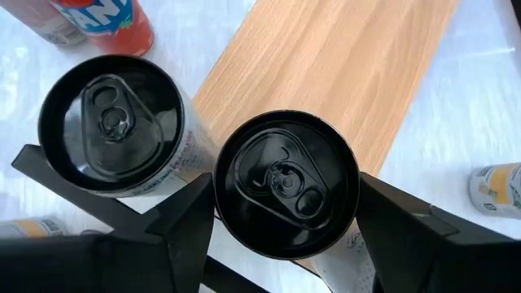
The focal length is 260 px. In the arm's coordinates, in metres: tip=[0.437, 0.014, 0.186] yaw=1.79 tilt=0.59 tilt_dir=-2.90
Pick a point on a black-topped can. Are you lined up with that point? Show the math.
Black-topped can: pixel (286, 183)
Spot straight below the gripper: (284, 189)
Offset right in the picture ≈ 0.000 m
Offset up in the picture ≈ 0.001 m
Picture right, in the arm's axes = (cos(yaw), sin(yaw)) = (cos(1.79), sin(1.79)) = (-0.217, 0.976)
Picture up, in the arm's axes = (-sin(yaw), cos(yaw)) = (-0.976, -0.217)
Move = offset right * picture right + offset up * picture up = 0.000 * (-0.217, 0.976) + 0.001 * (-0.976, -0.217) = (-0.001, 0.000) m
Target = tip + move = (0.437, 0.014) + (-0.001, 0.000) = (0.436, 0.014) m
Distance to move = sqrt((-0.001)^2 + 0.000^2) = 0.001 m
Lined up (within 0.02 m)? 0.001 < 0.02, so yes
